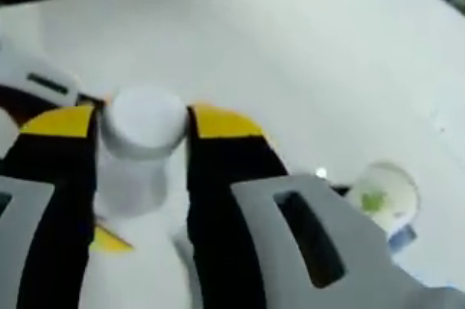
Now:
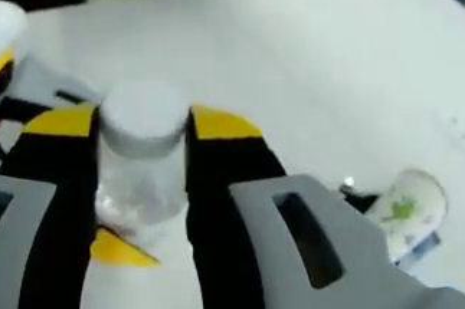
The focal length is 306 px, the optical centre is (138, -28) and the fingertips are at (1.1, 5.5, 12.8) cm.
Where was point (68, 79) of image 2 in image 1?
[43, 67]
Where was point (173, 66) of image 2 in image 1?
[151, 58]
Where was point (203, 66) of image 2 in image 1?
[181, 58]
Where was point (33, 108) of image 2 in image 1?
[9, 93]
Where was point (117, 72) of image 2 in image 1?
[98, 63]
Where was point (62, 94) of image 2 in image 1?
[35, 77]
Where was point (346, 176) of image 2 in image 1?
[319, 167]
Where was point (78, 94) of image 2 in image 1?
[54, 80]
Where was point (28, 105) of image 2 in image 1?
[2, 89]
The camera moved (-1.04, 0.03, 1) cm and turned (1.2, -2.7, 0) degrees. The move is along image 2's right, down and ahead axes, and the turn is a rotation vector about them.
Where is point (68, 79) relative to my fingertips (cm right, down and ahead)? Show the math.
Match in image 1: (43, 67)
Lens distortion: too large to triangulate
Depth ≈ 17.8 cm
Right of the camera ≈ -4.4 cm
Down from the camera ≈ 6.7 cm
From the fingertips = (right, down, depth) − fingertips = (-4.4, 6.7, 17.8) − (1.1, 5.5, 12.8) = (-5.5, 1.2, 5.0) cm
Would the fingertips close on that exact spot? no
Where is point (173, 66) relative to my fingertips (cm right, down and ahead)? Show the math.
Match in image 1: (151, 58)
Lens distortion: small
Corrected for the turn = (151, 58) rotated by (-1.2, 2.7, 0) degrees = (166, 65)
Disparity in x = 166 − 173 = -7 px, too small to triangulate
Depth ≈ 35.5 cm
Right of the camera ≈ 4.2 cm
Down from the camera ≈ 11.4 cm
From the fingertips = (right, down, depth) − fingertips = (4.2, 11.4, 35.5) − (1.1, 5.5, 12.8) = (3.1, 5.9, 22.7) cm
Would the fingertips close on that exact spot? no
